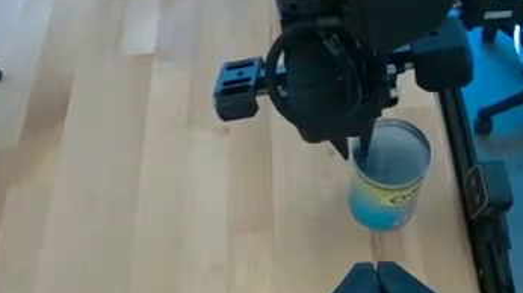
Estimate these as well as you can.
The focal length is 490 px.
How much is the width of the blue cherry can?
Answer: From the image, the width of the blue cherry can is estimated at 5.7 cm.
Find the distance between the blue cherry can and the camera.
Answer: The camera is separated from the blue cherry can by 41.3 cm.
